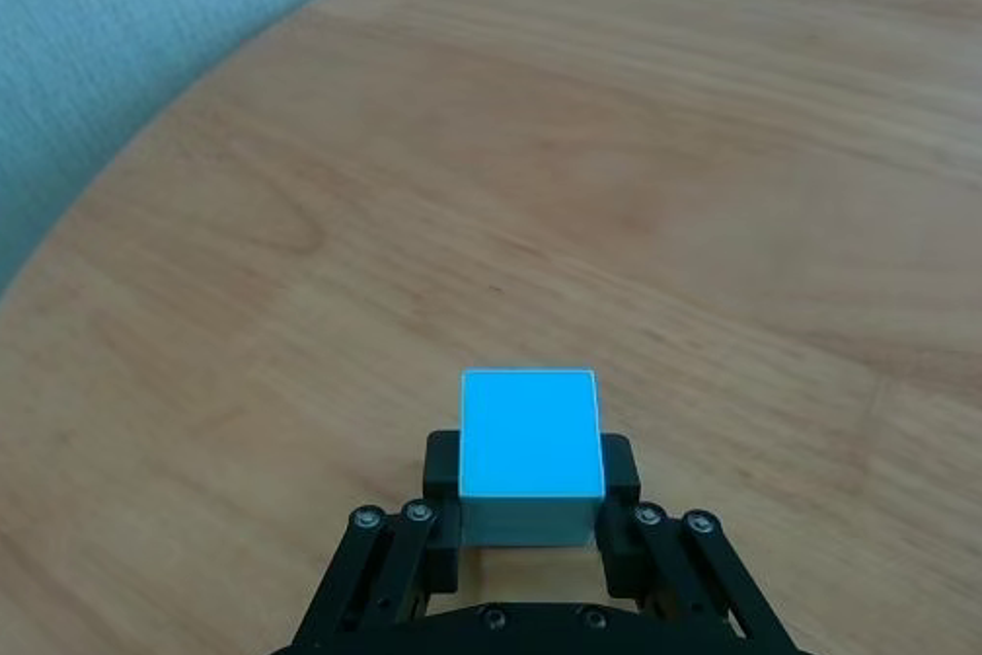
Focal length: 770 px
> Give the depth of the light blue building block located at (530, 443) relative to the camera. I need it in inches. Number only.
6.5
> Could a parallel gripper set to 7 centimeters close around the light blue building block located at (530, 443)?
yep
